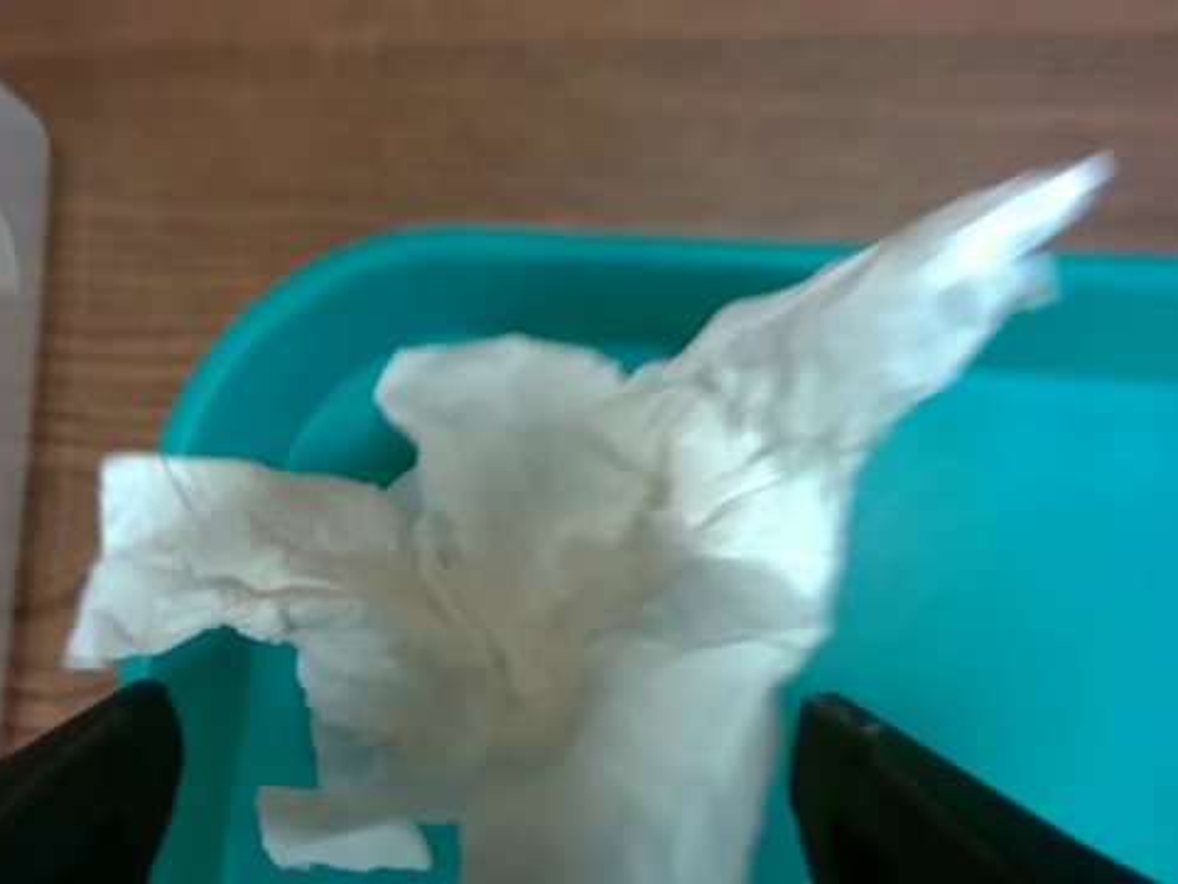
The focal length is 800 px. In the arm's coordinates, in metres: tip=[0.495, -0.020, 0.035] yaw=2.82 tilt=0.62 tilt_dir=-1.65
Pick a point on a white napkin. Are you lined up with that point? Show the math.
White napkin: pixel (548, 612)
Going straight down, the gripper lands at: (498, 706)
Offset right in the image ≈ 0.007 m
Offset up in the image ≈ 0.013 m
Image right, in the arm's axes = (cos(yaw), sin(yaw)) = (cos(2.82), sin(2.82)) = (-0.949, 0.316)
Image up, in the arm's axes = (-sin(yaw), cos(yaw)) = (-0.316, -0.949)
Move = offset right × image right + offset up × image up = 0.007 × (-0.949, 0.316) + 0.013 × (-0.316, -0.949) = (-0.011, -0.010) m
New position = tip + move = (0.495, -0.020) + (-0.011, -0.010) = (0.484, -0.030) m
Length of the move = √((-0.011)² + (-0.010)²) = 0.015 m
Lined up (within 0.02 m)? 0.015 < 0.02, so yes
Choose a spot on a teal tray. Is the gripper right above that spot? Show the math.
Teal tray: pixel (1051, 639)
Going straight down, the gripper lands at: (498, 706)
Offset right in the image ≈ 0.082 m
Offset up in the image ≈ 0.008 m
Image right, in the arm's axes = (cos(yaw), sin(yaw)) = (cos(2.82), sin(2.82)) = (-0.949, 0.316)
Image up, in the arm's axes = (-sin(yaw), cos(yaw)) = (-0.316, -0.949)
Move = offset right × image right + offset up × image up = 0.082 × (-0.949, 0.316) + 0.008 × (-0.316, -0.949) = (-0.080, 0.018) m
New position = tip + move = (0.495, -0.020) + (-0.080, 0.018) = (0.415, -0.002) m
Length of the move = √((-0.080)² + 0.018²) = 0.082 m
Lined up (within 0.02 m)? 0.082 ≥ 0.02, so no
